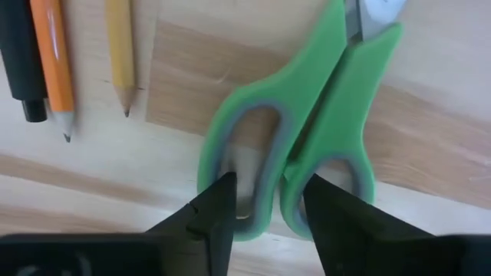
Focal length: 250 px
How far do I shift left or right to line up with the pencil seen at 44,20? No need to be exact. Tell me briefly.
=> Best guess: 7 cm to the left.
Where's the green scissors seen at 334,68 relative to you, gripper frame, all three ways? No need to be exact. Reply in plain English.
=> Estimate: 2 cm to the right, 5 cm up and 2 cm back.
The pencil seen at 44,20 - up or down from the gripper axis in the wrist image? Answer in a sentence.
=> Shift up.
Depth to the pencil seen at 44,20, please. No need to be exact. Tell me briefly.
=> 7 cm or so.
